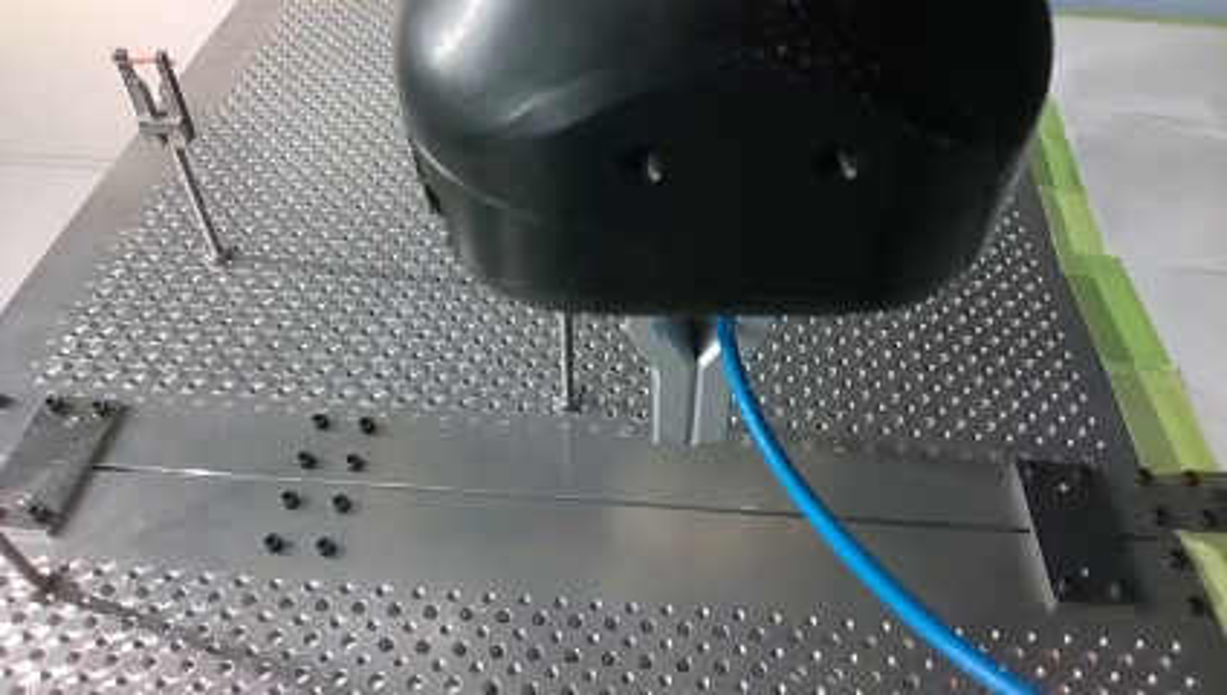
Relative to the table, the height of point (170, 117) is 5 in.
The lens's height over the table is 18 in.
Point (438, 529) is 0 in above the table.
